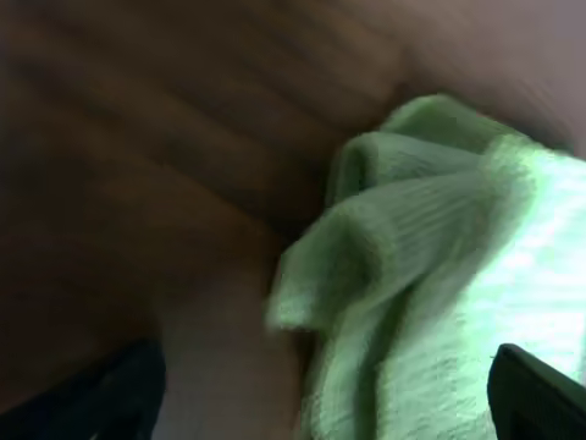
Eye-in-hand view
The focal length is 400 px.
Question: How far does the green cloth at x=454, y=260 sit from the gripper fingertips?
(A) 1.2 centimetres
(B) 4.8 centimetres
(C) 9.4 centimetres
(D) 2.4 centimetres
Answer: (B)

